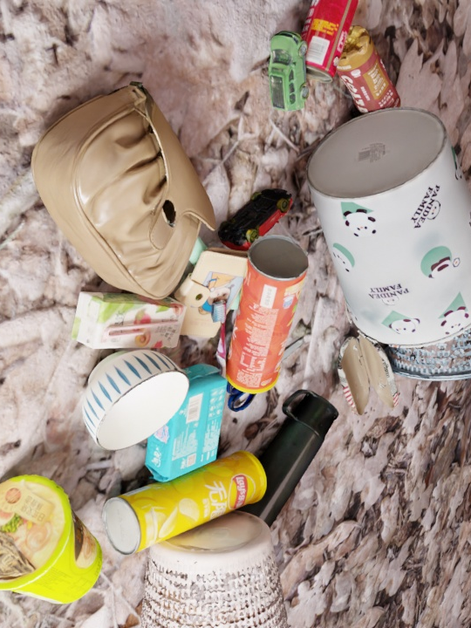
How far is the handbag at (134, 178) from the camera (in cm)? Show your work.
Edges: (70, 110), (178, 285)
Physical size parallel to the image plane ≈ 19.7 cm
Size in the image = √((178 - 70)² + (285 - 110)²) = 206 px
Focal length ≈ 800 px
Distance from the camera = focal length · physical size / size in the image = 800 · 19.7 / 206 = 76.5 cm
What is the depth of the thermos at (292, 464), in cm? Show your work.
Edges: (318, 394), (251, 514)
Physical size parallel to the image plane ≈ 19.9 cm
Size in the image = √((318 - 251)² + (514 - 394)²) = 137 px
Distance from the camera = focal length · physical size / size in the image = 800 · 19.9 / 137 = 116.2 cm
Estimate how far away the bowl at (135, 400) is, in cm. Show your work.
Edges: (83, 394), (187, 394)
Physical size parallel to the image plane ≈ 10.9 cm
Size in the image = 187 - 83 = 104 px
Distance from the camera = focal length · physical size / size in the image = 800 · 10.9 / 104 = 83.8 cm
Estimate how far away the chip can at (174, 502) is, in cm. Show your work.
Edges: (106, 531), (265, 472)
Physical size parallel to the image plane ≈ 21.0 cm
Size in the image = √((265 - 106)² + (531 - 472)²) = 170 px
Distance from the camera = focal length · physical size / size in the image = 800 · 21.0 / 170 = 98.8 cm
